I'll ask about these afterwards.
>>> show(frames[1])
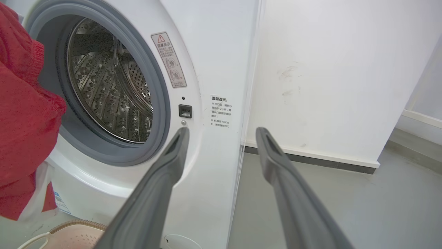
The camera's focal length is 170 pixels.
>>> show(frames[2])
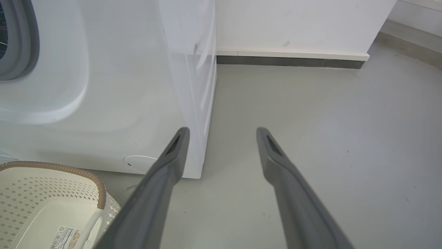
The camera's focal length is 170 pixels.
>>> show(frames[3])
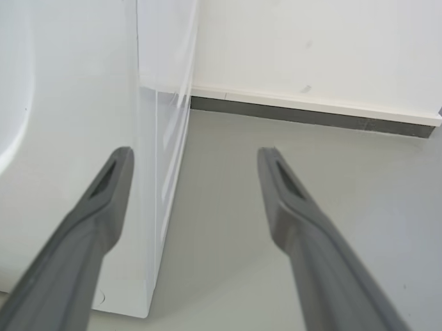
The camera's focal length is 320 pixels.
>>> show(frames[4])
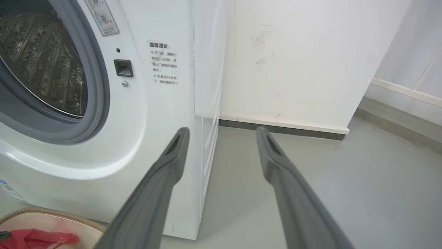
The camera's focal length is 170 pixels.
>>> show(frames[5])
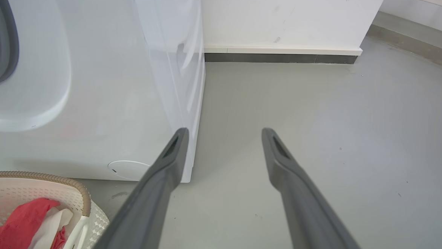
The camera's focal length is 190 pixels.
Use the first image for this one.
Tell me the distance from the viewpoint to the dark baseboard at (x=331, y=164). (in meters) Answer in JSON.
{"estimate_m": 0.896}
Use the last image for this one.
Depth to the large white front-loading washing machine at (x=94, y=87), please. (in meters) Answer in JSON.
{"estimate_m": 0.230}
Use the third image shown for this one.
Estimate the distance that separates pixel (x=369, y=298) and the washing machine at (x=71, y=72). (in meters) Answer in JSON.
{"estimate_m": 0.201}
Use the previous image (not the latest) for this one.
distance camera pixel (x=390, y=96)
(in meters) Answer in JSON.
{"estimate_m": 1.167}
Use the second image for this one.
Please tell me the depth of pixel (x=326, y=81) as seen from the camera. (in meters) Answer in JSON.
{"estimate_m": 0.743}
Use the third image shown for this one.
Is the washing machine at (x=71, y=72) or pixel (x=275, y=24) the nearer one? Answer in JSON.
{"estimate": "washing machine at (x=71, y=72)"}
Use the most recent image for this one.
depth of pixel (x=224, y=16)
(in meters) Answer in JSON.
{"estimate_m": 0.730}
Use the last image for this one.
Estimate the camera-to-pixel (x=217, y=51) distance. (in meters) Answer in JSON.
{"estimate_m": 0.838}
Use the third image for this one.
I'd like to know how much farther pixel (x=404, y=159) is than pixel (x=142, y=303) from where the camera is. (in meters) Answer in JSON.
{"estimate_m": 0.426}
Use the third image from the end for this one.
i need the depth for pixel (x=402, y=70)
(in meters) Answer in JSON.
{"estimate_m": 0.811}
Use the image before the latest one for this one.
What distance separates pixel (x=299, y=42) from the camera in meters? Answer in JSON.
{"estimate_m": 0.707}
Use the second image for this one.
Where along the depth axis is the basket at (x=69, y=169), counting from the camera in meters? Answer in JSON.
{"estimate_m": 0.323}
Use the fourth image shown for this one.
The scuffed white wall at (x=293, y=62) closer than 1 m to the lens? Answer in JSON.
{"estimate": true}
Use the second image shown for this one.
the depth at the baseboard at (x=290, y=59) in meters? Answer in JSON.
{"estimate_m": 0.792}
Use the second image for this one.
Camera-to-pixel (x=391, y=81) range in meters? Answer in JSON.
{"estimate_m": 0.739}
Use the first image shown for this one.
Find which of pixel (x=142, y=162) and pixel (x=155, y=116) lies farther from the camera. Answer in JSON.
{"estimate": "pixel (x=142, y=162)"}
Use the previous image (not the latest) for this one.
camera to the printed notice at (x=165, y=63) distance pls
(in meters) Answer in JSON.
{"estimate_m": 0.199}
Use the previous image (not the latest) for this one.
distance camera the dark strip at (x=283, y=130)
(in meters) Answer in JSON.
{"estimate_m": 0.937}
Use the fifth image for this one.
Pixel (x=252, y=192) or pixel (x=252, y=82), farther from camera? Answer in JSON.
{"estimate": "pixel (x=252, y=82)"}
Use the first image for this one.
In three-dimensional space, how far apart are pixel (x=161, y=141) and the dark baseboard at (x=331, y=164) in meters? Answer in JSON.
{"estimate_m": 0.926}
